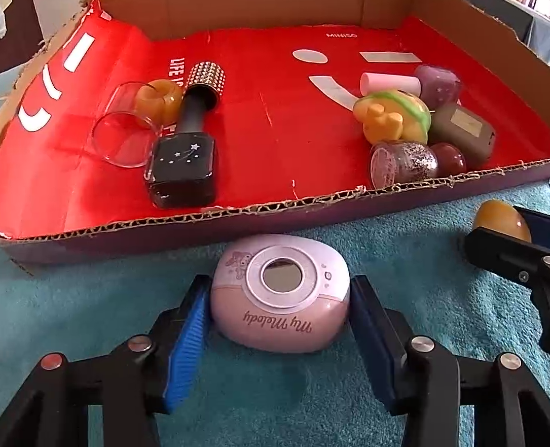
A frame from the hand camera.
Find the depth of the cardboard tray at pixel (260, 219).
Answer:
The cardboard tray at pixel (260, 219) has a depth from the camera of 0.112 meters.
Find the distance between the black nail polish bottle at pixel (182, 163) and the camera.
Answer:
The camera is separated from the black nail polish bottle at pixel (182, 163) by 0.141 meters.
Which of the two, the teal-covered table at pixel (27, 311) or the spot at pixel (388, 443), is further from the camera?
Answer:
Of the two, the teal-covered table at pixel (27, 311) and the spot at pixel (388, 443), the farther is the teal-covered table at pixel (27, 311).
